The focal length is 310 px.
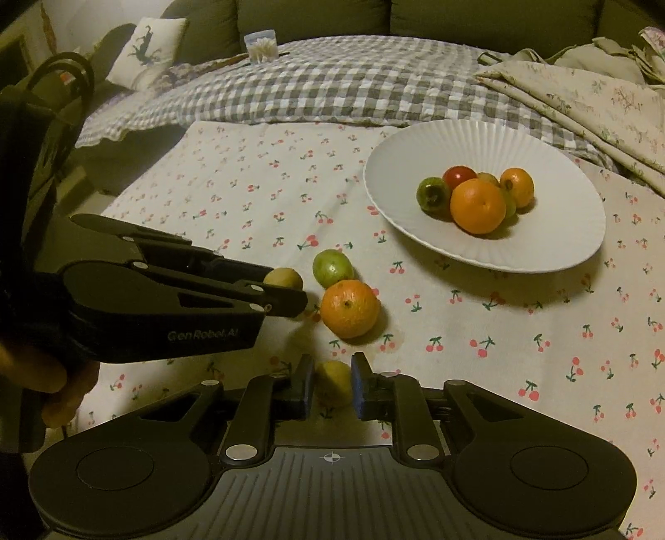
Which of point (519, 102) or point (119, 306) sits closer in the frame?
point (119, 306)

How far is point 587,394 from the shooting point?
14.0cm

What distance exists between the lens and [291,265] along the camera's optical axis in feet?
0.81

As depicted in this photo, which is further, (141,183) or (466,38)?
(466,38)

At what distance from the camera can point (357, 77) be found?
370mm

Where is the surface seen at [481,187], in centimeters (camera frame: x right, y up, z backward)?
(10.7, 7.3, -19.8)

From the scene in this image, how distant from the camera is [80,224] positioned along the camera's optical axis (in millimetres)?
128

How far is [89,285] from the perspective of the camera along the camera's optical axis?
0.08 meters

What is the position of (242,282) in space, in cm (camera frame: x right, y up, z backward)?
(-4.8, 0.3, -16.1)

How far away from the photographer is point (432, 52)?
491mm

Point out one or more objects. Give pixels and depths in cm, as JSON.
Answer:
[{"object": "plate", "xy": [553, 249], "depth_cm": 18.4}, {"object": "yellow fruit", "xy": [333, 382], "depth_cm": 13.5}]

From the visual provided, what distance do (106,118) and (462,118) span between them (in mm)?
1126

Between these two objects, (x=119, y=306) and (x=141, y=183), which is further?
(x=141, y=183)

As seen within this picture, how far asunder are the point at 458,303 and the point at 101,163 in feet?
4.40

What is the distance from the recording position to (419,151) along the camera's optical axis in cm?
27.5

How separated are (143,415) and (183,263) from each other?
12.7 cm

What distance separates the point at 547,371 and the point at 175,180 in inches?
18.96

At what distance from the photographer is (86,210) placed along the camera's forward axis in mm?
1196
